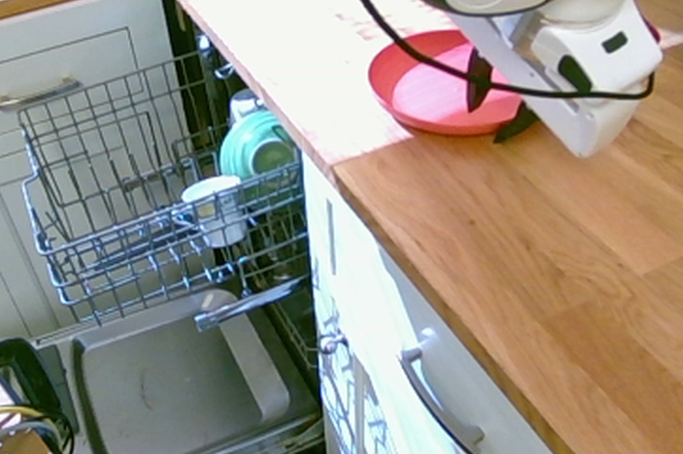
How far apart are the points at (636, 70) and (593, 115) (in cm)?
4.4
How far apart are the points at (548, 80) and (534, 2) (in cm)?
12.8
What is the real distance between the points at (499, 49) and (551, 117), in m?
0.07
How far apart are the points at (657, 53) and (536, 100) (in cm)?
10.4
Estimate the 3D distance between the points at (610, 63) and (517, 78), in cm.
10.5
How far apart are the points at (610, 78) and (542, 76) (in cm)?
7.6
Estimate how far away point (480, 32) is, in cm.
64.0
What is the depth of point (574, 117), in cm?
58.5
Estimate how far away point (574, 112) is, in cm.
58.1
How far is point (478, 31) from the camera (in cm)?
64.1
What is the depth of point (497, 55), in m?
0.64
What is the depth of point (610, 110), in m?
0.55
